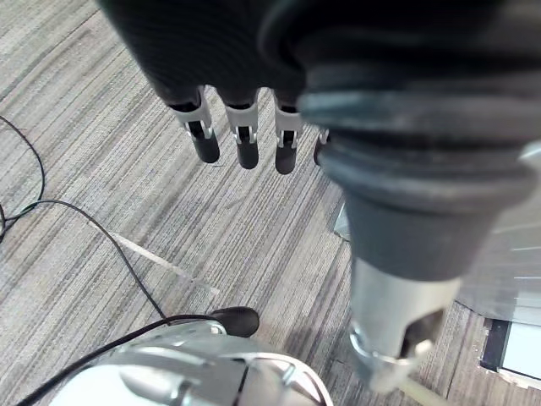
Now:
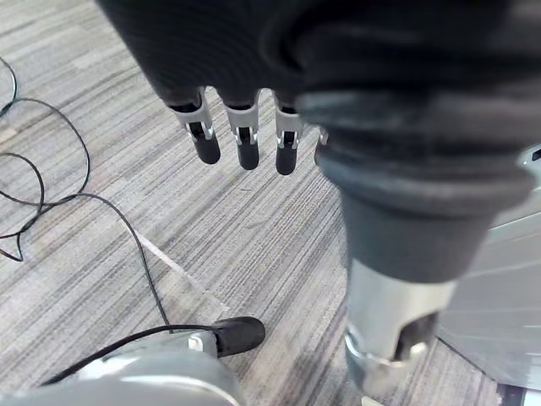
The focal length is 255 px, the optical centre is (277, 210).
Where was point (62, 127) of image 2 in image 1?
[3, 129]
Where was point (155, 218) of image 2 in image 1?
[127, 213]
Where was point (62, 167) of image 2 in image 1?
[15, 175]
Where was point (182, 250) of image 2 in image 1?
[162, 242]
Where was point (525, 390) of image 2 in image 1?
[510, 323]
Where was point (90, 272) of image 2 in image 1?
[73, 280]
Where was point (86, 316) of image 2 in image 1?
[80, 322]
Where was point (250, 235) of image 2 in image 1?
[230, 215]
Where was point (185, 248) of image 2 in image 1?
[165, 239]
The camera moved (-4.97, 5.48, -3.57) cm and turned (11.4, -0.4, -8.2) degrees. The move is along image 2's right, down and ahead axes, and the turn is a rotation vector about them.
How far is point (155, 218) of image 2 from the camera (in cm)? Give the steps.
In image 1: (127, 213)
Lens distortion: small
With the camera's turn undone = (127, 213) rotated by (-11.4, 0.4, 8.2) degrees = (125, 242)
Shift in x = 125 − 155 = -30 px
Pixels from centre = 125 − 277 = -152 px
Depth = (focal length × move right − pixels from centre × move ahead) ÷ shift = (255 × (-4.97) − (-152) × (-3.57)) ÷ (-30) = (-1267.35 − 542.64) ÷ (-30) = -1809.99 ÷ (-30) = 60.3 cm
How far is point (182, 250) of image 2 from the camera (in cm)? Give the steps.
In image 1: (162, 242)
Lens distortion: small
With the camera's turn undone = (162, 242) rotated by (-11.4, 0.4, 8.2) degrees = (152, 278)
Shift in x = 152 − 182 = -30 px
Pixels from centre = 152 − 277 = -125 px
Depth = (focal length × move right − pixels from centre × move ahead) ÷ shift = (255 × (-4.97) − (-125) × (-3.57)) ÷ (-30) = (-1267.35 − 446.25) ÷ (-30) = -1713.6 ÷ (-30) = 57.1 cm
